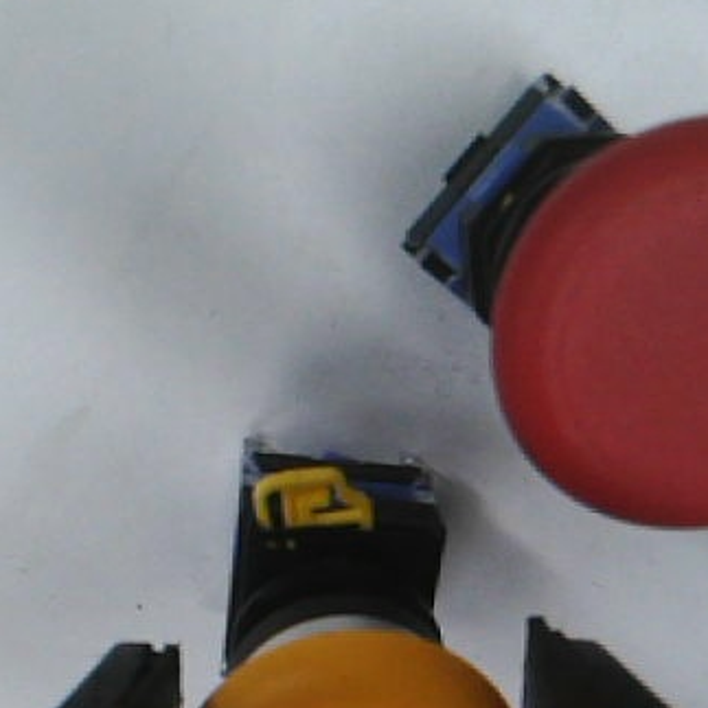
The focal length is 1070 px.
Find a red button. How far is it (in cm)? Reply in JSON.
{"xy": [704, 310], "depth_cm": 9.6}
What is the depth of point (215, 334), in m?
0.172
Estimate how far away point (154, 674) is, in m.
0.113
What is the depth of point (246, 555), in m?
0.150
